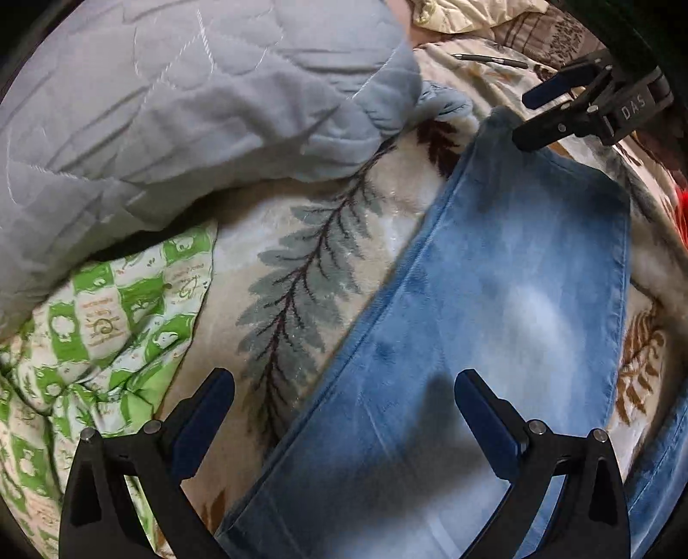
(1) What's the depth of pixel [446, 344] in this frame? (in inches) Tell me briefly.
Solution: 5.0 inches or so.
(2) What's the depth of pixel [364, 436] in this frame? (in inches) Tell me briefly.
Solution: 4.6 inches or so.
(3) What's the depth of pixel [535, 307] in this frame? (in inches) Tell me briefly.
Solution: 5.2 inches or so.
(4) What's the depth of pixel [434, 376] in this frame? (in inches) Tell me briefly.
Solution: 4.8 inches or so.
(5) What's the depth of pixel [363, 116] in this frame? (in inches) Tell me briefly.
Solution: 5.2 inches or so.
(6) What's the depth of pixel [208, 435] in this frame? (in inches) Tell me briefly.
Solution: 3.1 inches or so.
